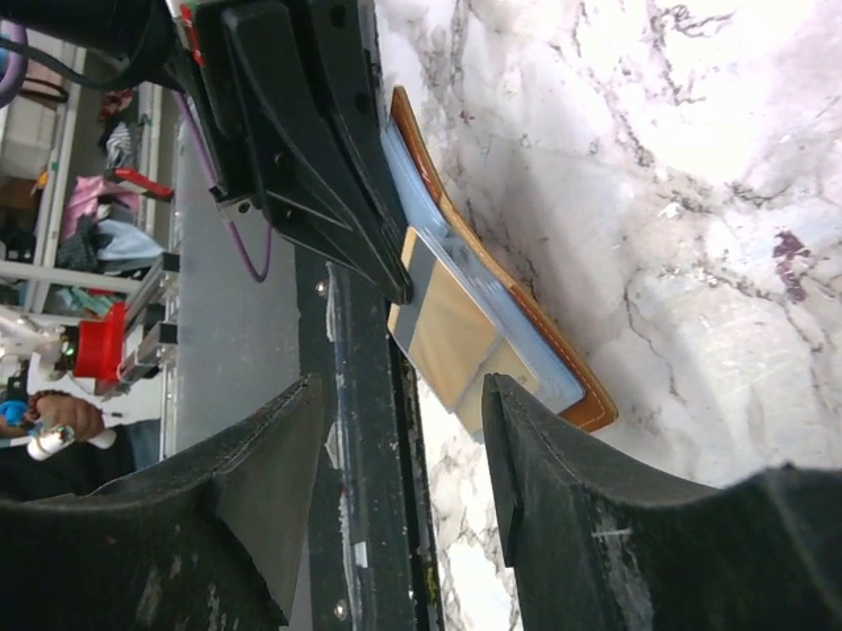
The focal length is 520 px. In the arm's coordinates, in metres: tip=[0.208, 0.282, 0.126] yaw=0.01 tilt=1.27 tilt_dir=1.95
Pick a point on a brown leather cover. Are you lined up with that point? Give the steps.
Brown leather cover: at (595, 413)
Where the gripper would land if lowered vertically: (611, 402)
Error right in the image ≈ 0.020 m (measured parallel to the ground, though from here the point appears left of the landing spot)
Error up in the image ≈ -0.007 m
Image right, in the arm's axes = (cos(yaw), sin(yaw)) = (cos(0.01), sin(0.01)) = (1.000, 0.010)
Image up, in the arm's axes = (-sin(yaw), cos(yaw)) = (-0.010, 1.000)
Move = error right × image right + error up × image up = 0.020 × (1.000, 0.010) + (-0.007) × (-0.010, 1.000) = (0.020, -0.007) m
Goal = tip + move = (0.208, 0.282) + (0.020, -0.007) = (0.228, 0.275) m
Distance to move = √(0.020² + (-0.007)²) = 0.021 m
Lined up (within 0.02 m)? 0.021 ≥ 0.02, so no
